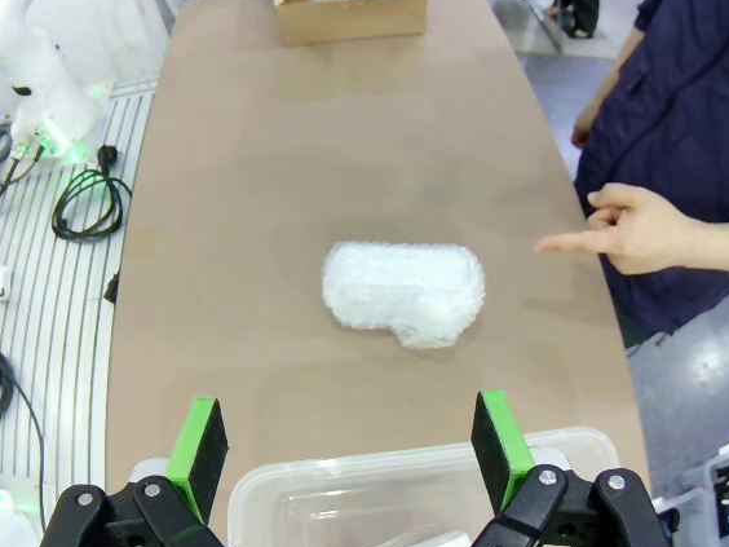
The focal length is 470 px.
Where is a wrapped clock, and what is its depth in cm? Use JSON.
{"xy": [401, 292], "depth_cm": 43.7}
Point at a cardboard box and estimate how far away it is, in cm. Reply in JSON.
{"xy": [348, 16], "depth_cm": 67.1}
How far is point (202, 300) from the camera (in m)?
0.530
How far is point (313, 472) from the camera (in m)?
0.352
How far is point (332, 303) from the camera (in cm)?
45.6
